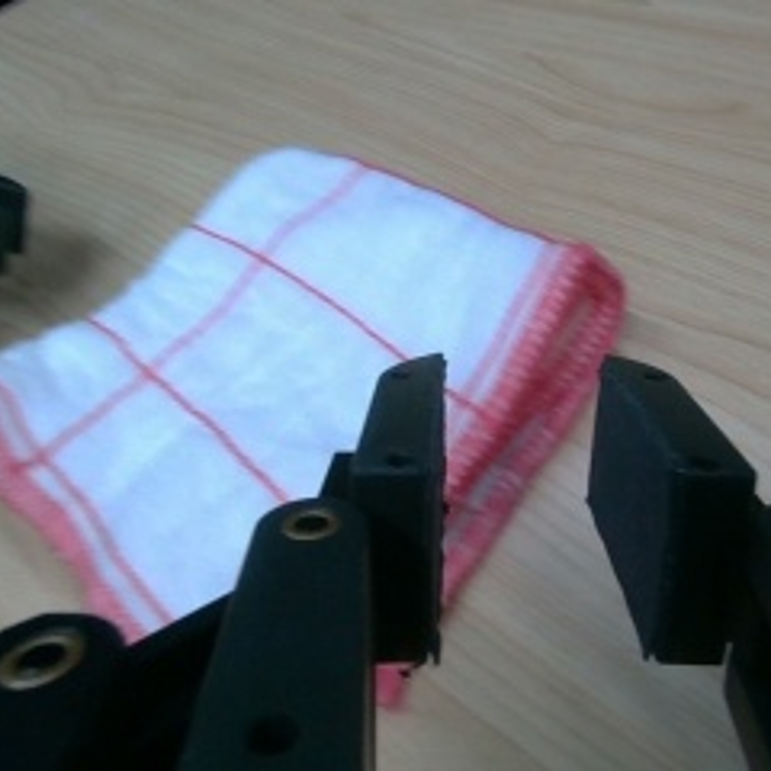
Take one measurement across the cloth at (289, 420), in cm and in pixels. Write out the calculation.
Physical size: about 14.7 cm
Opposite edges: (71, 562), (562, 244)
Size in the image = sqrt((562 - 71)^2 + (562 - 244)^2) = 585 px
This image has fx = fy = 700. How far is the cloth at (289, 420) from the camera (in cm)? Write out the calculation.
Depth = focal length * physical size / size in the image = 700 * 14.7 / 585 = 17.6 cm
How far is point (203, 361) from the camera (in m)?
0.20
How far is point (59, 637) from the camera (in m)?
0.06
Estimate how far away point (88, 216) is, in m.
0.29
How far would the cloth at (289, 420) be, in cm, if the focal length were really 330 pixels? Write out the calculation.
Depth = focal length * physical size / size in the image = 330 * 14.7 / 585 = 8.3 cm
